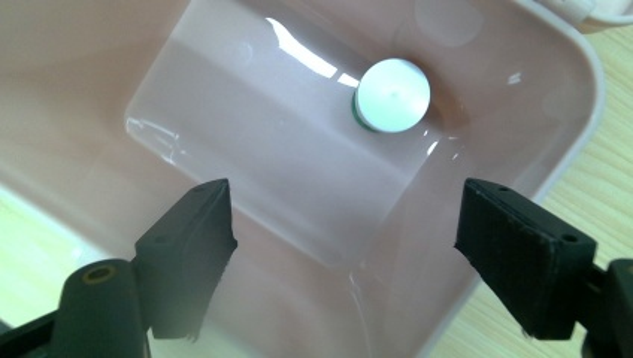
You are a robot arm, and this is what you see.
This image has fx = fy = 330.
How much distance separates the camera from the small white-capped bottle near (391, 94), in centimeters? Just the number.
17.8

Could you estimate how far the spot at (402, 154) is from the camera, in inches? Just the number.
9.3

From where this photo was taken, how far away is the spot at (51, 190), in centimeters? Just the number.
13.2

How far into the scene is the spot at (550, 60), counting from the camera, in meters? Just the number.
0.118

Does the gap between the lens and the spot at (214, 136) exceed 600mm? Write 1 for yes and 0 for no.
0

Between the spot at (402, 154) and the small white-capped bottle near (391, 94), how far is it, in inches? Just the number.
2.7

